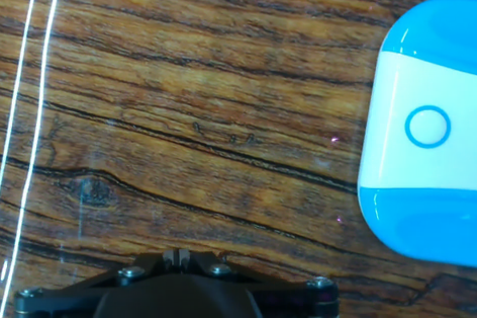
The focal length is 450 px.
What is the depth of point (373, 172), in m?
0.29
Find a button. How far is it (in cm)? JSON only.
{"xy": [427, 126], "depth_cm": 28.1}
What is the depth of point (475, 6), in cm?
28.8
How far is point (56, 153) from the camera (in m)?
0.31
